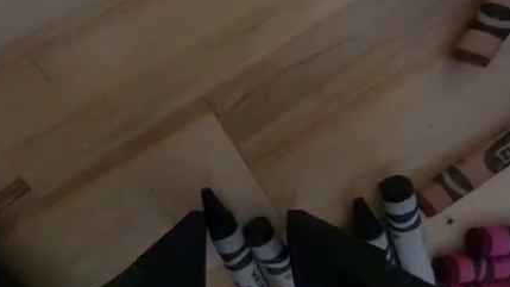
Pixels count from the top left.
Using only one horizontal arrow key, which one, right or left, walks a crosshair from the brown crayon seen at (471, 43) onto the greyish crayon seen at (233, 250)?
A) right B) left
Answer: B)
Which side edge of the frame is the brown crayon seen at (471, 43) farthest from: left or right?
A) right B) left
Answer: B)
